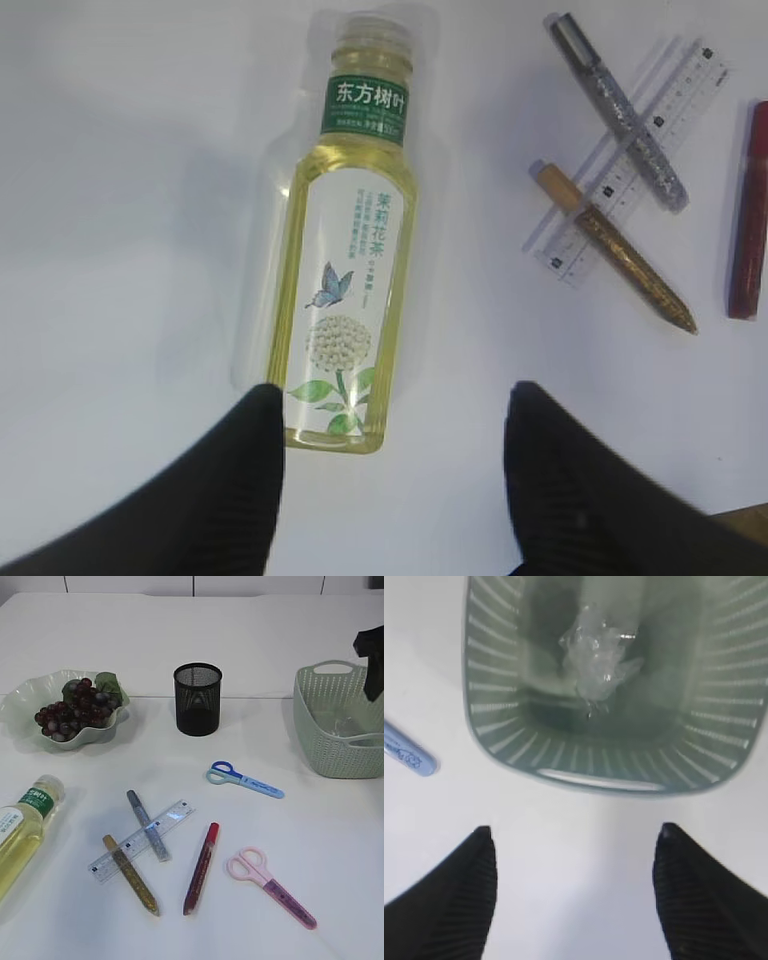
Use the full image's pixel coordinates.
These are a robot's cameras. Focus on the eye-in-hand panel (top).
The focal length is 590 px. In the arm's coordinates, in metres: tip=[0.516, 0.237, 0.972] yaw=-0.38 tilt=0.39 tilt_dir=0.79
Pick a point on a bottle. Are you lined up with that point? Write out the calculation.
Bottle: pixel (349, 258)
Where the gripper would land: (340, 336)
Gap right in the image ~ 0.003 m
Gap up in the image ~ 0.035 m
Image right, in the arm's axes = (cos(yaw), sin(yaw)) = (cos(-0.38), sin(-0.38)) = (0.929, -0.371)
Image up, in the arm's axes = (-sin(yaw), cos(yaw)) = (0.371, 0.929)
Move = gap right * image right + gap up * image up = 0.003 * (0.929, -0.371) + 0.035 * (0.371, 0.929) = (0.016, 0.031) m
Target = tip + move = (0.516, 0.237) + (0.016, 0.031) = (0.532, 0.268) m
Distance to move = sqrt(0.016**2 + 0.031**2) = 0.035 m
Lined up (within 0.02 m)? 0.035 >= 0.02, so no
